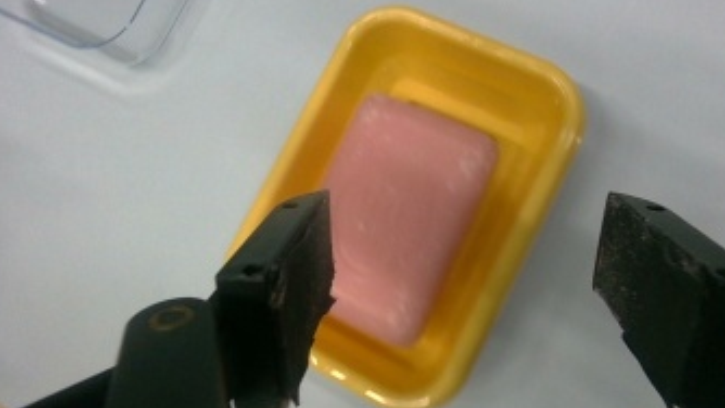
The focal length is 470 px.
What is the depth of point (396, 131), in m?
0.160
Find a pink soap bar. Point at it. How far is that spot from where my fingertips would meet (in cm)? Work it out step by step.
Where the fingertips would meet: pixel (455, 242), depth ≈ 11.2 cm
Pink soap bar: pixel (413, 163), depth ≈ 15.7 cm
Forward = object depth − fingertip depth = 15.7 − 11.2 = 4.5 cm
Right of the fingertips ≈ -1.0 cm
Down from the fingertips ≈ -2.3 cm
Total distance = √(forward² + right² + down²) = √(4.5² + (-1.0)² + (-2.3)²) = 5.2 cm
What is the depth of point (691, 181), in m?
0.184
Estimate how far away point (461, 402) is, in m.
0.184
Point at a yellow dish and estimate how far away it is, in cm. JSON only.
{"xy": [406, 57], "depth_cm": 18.7}
